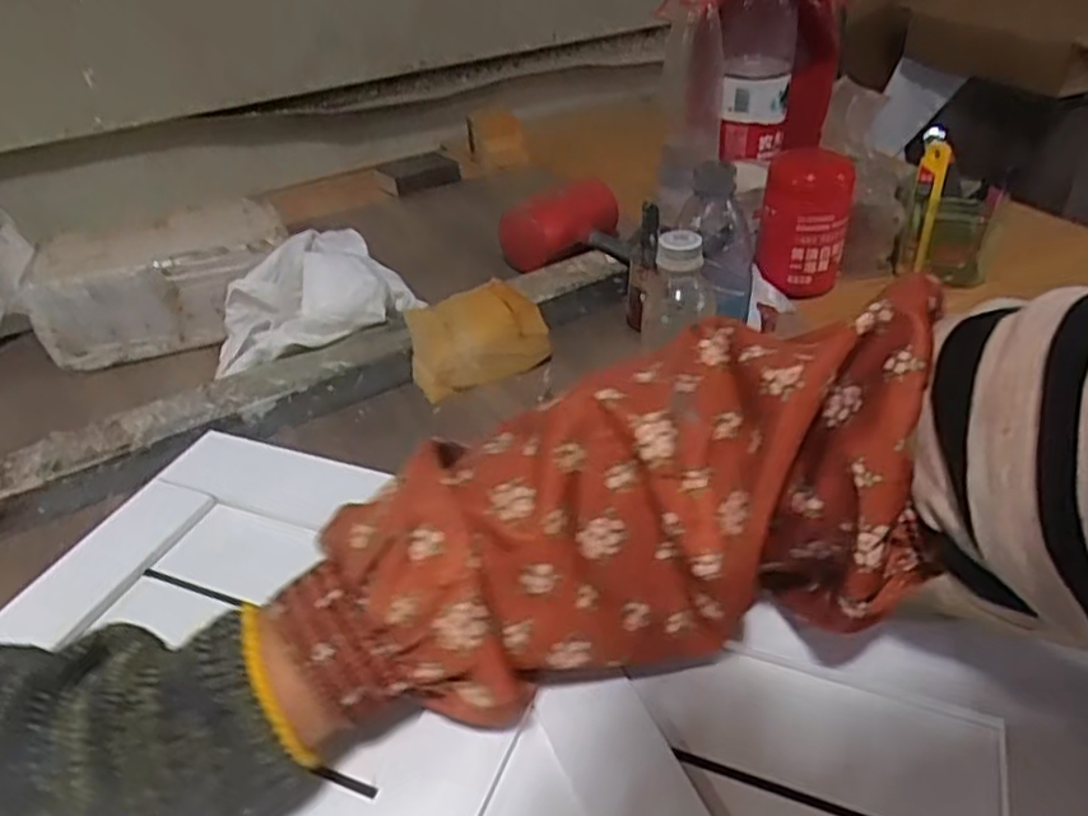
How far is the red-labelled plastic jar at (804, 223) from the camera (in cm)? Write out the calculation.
Edges: (815, 147), (792, 298)
Real size ≈ 15.7 cm
Apparent size = √((815 − 792)² + (298 − 147)²) = 153 px
Focal length ≈ 780 px
Depth = focal length × real size / apparent size = 780 × 15.7 / 153 = 80.0 cm
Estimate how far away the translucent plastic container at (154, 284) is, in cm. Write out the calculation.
Edges: (22, 289), (287, 235)
Real size ≈ 27.3 cm
Apparent size = √((287 − 22)² + (289 − 235)²) = 270 px
Depth = focal length × real size / apparent size = 780 × 27.3 / 270 = 78.9 cm
